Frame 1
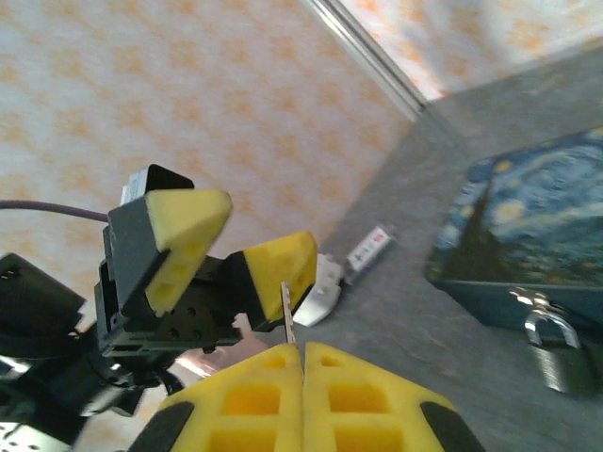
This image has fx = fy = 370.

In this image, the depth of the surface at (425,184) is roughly 0.54 metres.
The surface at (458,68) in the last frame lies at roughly 0.64 metres from the camera.
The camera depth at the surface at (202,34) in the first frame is 0.66 metres.
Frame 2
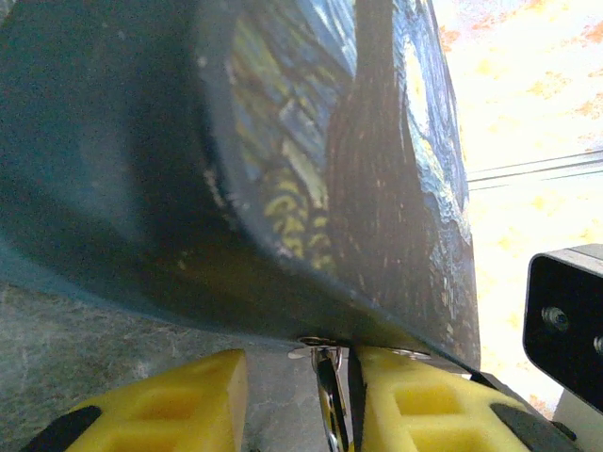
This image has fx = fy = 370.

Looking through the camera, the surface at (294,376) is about 0.17 metres away.
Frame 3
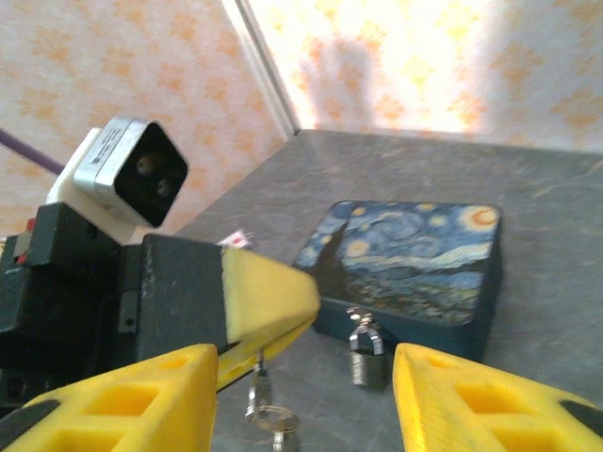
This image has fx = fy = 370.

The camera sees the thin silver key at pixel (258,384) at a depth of 0.13 metres.
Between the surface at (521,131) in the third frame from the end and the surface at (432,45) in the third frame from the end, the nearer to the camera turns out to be the surface at (521,131) in the third frame from the end.
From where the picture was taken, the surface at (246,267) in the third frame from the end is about 0.25 metres away.
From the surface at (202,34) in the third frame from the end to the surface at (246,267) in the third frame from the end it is 0.57 metres.
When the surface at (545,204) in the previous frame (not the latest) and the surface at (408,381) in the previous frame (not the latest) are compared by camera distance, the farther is the surface at (545,204) in the previous frame (not the latest).
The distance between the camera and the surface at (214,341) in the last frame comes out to 0.12 metres.
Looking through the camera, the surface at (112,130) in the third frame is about 0.17 metres away.
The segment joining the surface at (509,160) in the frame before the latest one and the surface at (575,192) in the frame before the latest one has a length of 0.12 metres.
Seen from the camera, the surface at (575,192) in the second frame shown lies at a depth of 0.65 metres.
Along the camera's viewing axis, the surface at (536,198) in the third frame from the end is 0.25 metres out.
